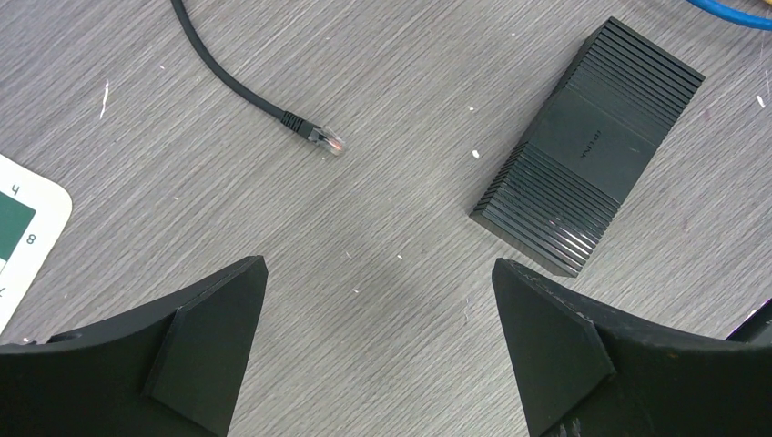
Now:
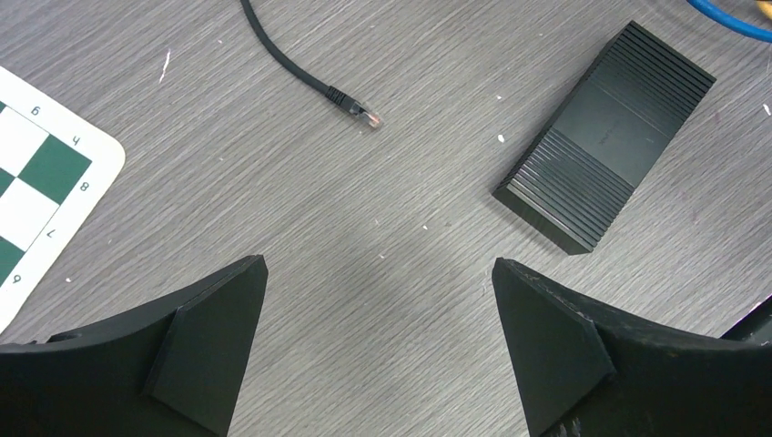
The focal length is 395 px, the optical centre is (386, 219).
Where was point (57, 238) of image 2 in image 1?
[9, 296]
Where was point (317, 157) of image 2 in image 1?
[279, 189]
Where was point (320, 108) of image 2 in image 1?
[278, 135]
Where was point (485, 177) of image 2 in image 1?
[461, 197]
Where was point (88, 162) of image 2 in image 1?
[32, 212]
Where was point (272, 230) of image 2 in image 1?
hidden
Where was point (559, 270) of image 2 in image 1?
hidden
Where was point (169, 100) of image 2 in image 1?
[113, 137]
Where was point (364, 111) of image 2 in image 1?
[324, 138]
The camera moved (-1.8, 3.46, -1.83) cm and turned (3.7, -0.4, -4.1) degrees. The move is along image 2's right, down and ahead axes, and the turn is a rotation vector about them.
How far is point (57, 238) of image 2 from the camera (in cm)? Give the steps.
In image 1: (9, 296)
Lens distortion: small
Corrected for the turn = (9, 296) rotated by (-3.7, 0.4, 4.1) degrees = (4, 295)
Parallax in y = 295 - 238 = 57 px
Pixels from centre = 295 - 219 = 76 px
Depth = (focal length * move down - pixels from centre * move ahead) / parallax = (395 * 3.46 - 76 * (-1.83)) / 57 = (1366.7 - (-139.08)) / 57 = 1505.78 / 57 = 26.4 cm
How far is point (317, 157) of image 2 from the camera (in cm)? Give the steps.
In image 1: (279, 189)
Lens distortion: small
Corrected for the turn = (279, 189) rotated by (-3.7, 0.4, 4.1) degrees = (284, 207)
Parallax in y = 207 - 157 = 50 px
Pixels from centre = 207 - 219 = -12 px
Depth = (focal length * move down - pixels from centre * move ahead) / parallax = (395 * 3.46 - (-12) * (-1.83)) / 50 = (1366.7 - 21.96) / 50 = 1344.74 / 50 = 26.9 cm
